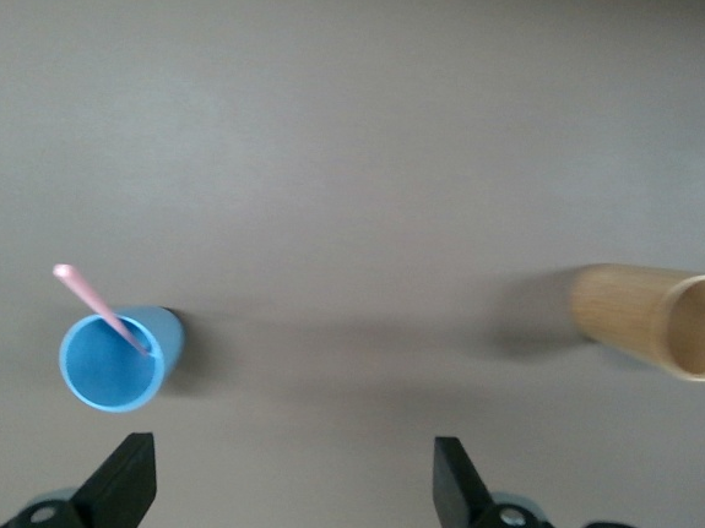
What is the full left/right, up/down, forward/back move of the jaws toward the tan cup at (659, 315), in cm? A rough figure will do. Just the number. Positive means right and up and forward.

[26, 1, 20]

In the photo, does the blue cup at (108, 374) appear to the left of the hand? Yes or no?

Yes.

the depth at the blue cup at (108, 374), in cm? A rough figure will do. Just the number.

42

